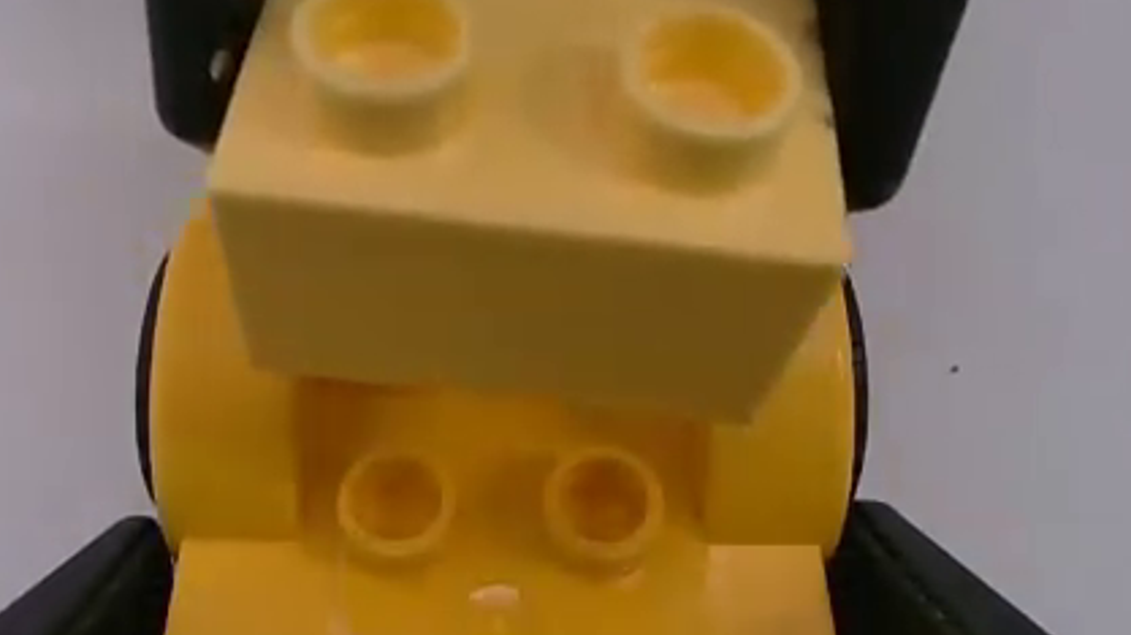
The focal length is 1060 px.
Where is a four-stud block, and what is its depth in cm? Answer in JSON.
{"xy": [541, 69], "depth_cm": 5.7}
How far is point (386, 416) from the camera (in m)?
0.078
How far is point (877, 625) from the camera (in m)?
0.074
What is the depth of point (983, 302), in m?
0.126
